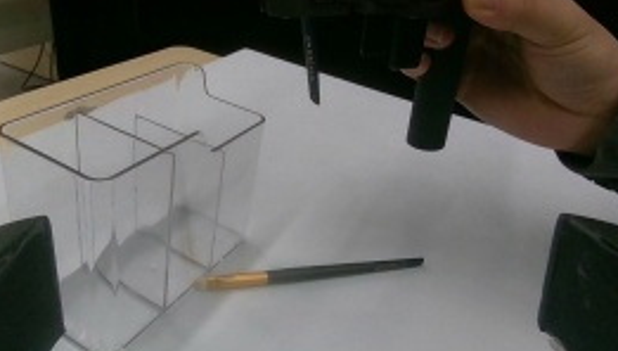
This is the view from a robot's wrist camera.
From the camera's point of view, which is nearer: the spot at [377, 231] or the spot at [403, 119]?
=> The spot at [377, 231]
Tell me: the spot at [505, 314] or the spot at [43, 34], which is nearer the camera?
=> The spot at [505, 314]
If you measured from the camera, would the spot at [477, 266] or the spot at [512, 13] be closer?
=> The spot at [512, 13]
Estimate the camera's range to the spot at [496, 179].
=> Approx. 0.47 m
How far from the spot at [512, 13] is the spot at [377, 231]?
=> Approx. 0.17 m
